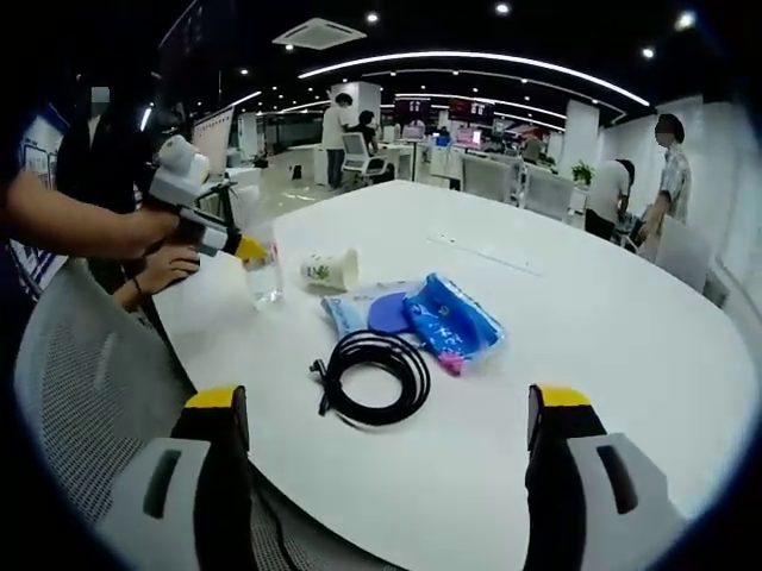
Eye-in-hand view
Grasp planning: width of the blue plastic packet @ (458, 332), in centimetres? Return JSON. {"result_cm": 8.4}
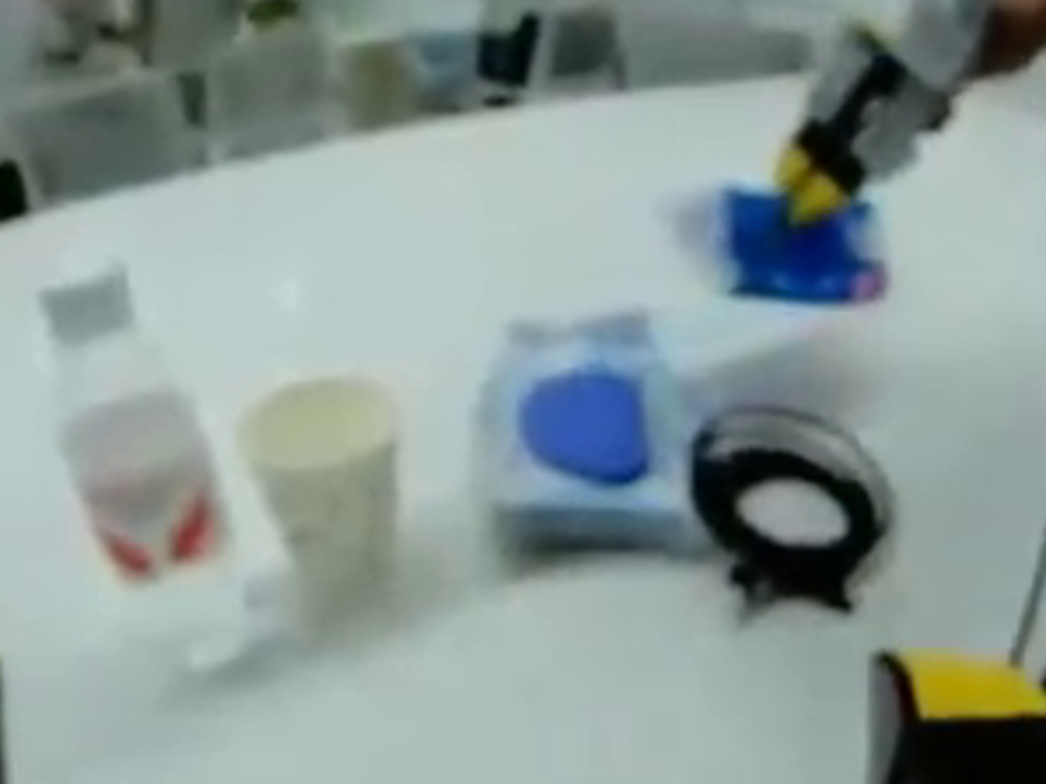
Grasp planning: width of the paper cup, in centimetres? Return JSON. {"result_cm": 5.5}
